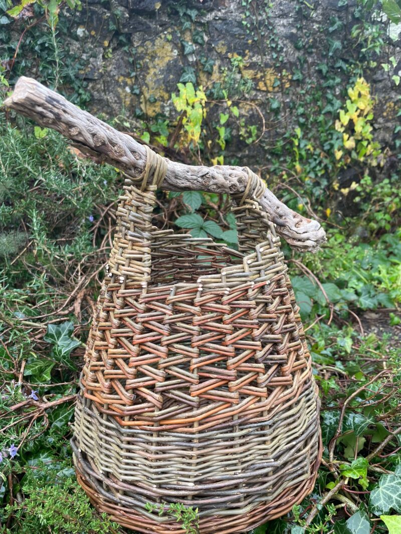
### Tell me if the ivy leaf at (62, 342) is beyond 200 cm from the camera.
no

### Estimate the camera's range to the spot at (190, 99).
Somewhere near 109.6 cm.

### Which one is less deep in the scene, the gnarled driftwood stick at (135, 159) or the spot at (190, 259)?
That's the gnarled driftwood stick at (135, 159).

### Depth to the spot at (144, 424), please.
Somewhere near 57.9 cm.

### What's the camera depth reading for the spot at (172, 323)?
The camera is 59.3 cm from the spot at (172, 323).

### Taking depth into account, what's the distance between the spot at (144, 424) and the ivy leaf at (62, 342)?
29.3 cm

